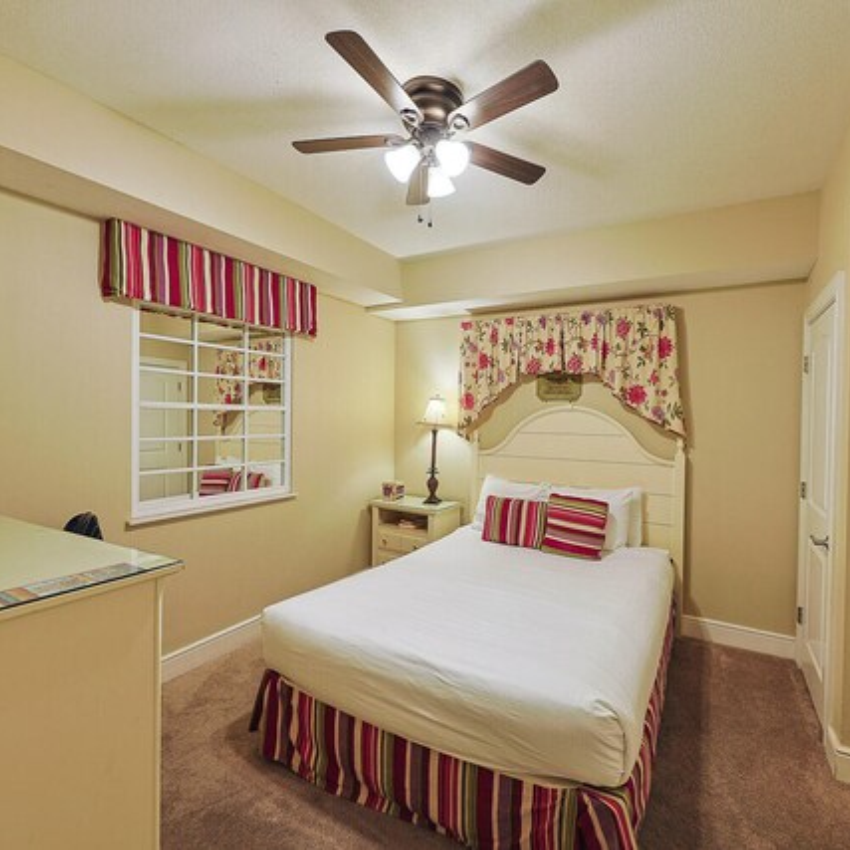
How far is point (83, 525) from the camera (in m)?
1.78
